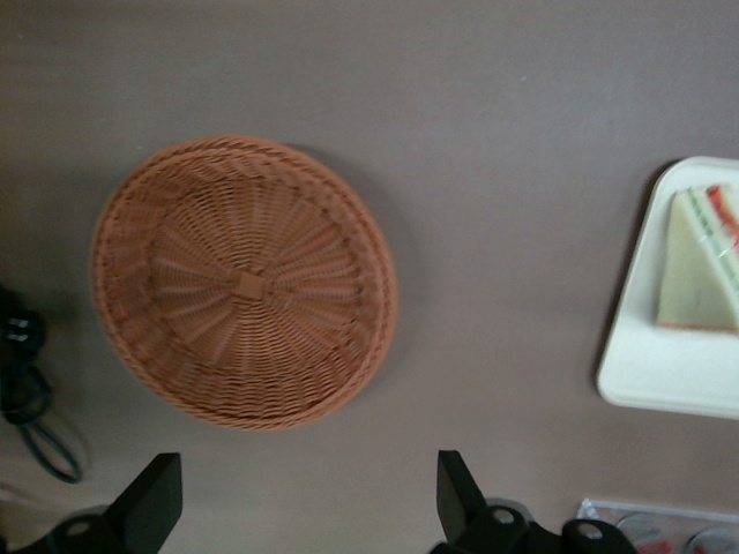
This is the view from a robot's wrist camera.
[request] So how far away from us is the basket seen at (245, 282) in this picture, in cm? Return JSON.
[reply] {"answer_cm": 45.8}
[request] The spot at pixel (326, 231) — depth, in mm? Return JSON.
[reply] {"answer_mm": 441}
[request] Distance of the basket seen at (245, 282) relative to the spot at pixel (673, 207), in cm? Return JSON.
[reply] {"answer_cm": 43.3}
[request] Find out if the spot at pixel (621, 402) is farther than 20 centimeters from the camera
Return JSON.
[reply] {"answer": true}
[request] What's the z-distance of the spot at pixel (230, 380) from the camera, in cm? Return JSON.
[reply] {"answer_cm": 48.9}
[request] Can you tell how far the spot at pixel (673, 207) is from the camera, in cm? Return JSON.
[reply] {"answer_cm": 43.7}
